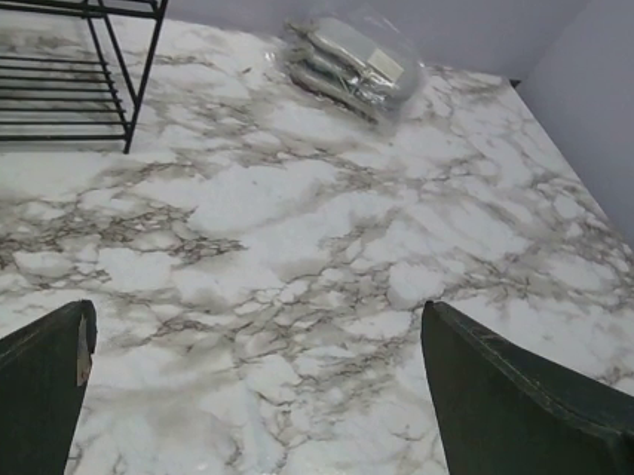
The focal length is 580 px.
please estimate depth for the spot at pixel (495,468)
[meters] About 0.103 m.
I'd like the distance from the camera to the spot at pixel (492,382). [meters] About 0.104 m.
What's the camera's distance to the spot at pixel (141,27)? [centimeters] About 63.6 cm.
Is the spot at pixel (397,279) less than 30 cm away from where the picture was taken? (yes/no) No.
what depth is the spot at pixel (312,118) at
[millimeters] About 666 mm.
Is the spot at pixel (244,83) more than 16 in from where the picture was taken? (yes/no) Yes.
